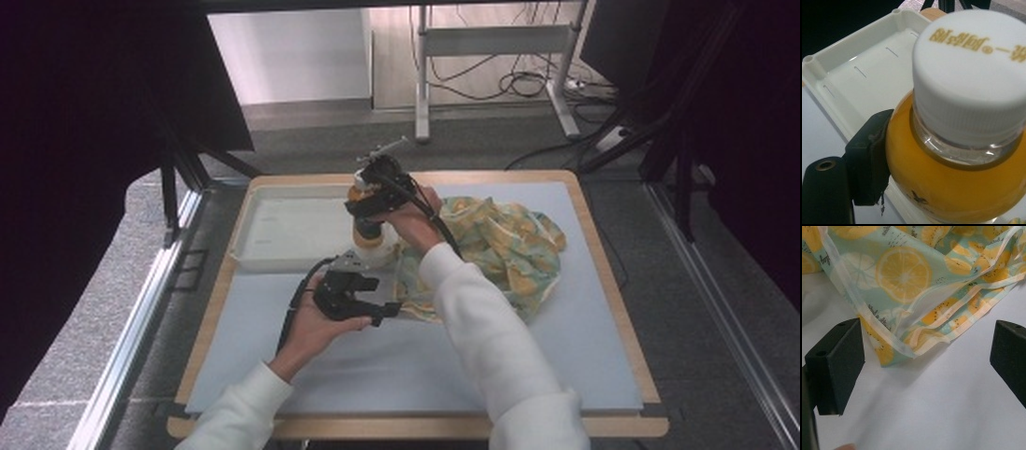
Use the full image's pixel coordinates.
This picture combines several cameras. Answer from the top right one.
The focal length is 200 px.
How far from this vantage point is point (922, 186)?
6.8cm

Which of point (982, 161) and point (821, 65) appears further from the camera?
point (821, 65)

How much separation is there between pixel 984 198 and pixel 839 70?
330 millimetres

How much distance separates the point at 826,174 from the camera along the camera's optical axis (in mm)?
64

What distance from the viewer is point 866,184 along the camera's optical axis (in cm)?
7.3

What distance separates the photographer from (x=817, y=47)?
110.4cm

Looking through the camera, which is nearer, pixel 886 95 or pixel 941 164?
pixel 941 164

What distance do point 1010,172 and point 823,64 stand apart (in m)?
0.330

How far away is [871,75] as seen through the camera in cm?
33.1

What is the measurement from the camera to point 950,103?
46mm

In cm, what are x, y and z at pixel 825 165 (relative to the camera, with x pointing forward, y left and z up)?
(7.0, 2.8, -1.8)

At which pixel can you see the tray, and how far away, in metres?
[864,65], 0.344 metres

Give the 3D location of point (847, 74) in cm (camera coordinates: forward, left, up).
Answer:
(34.0, 10.5, 6.1)

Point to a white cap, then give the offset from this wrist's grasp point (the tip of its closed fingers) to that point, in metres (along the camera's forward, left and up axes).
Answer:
(980, 65), offset (-0.063, 0.007, 0.018)

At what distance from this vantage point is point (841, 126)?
0.820 ft

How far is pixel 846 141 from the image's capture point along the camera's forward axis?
27.5 centimetres

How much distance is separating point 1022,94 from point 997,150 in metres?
0.024

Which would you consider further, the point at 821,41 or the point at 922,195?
the point at 821,41

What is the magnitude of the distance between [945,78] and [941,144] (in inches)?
0.92
